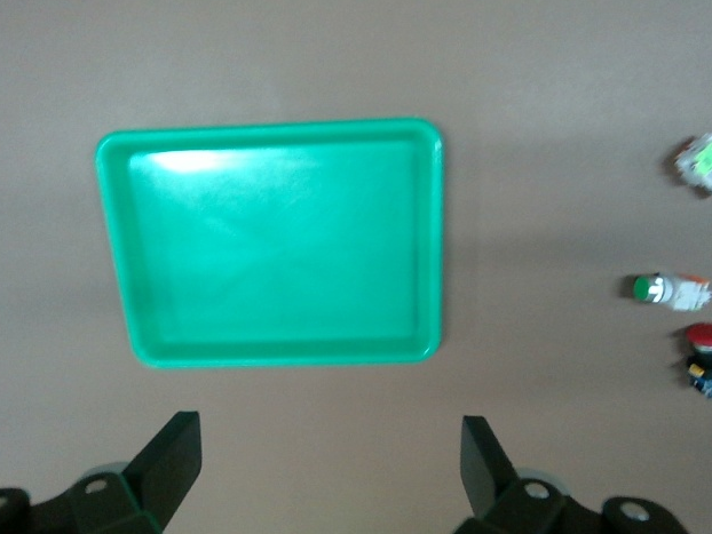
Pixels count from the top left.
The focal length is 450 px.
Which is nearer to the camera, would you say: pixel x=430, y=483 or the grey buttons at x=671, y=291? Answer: the grey buttons at x=671, y=291
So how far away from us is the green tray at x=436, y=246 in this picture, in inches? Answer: about 17.6 inches
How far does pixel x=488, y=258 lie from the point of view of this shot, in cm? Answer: about 47.5 centimeters
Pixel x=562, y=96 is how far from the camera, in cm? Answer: about 43.1 centimeters
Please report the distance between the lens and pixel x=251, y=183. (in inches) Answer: about 18.0 inches
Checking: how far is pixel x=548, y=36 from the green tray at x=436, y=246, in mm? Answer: about 224 millimeters
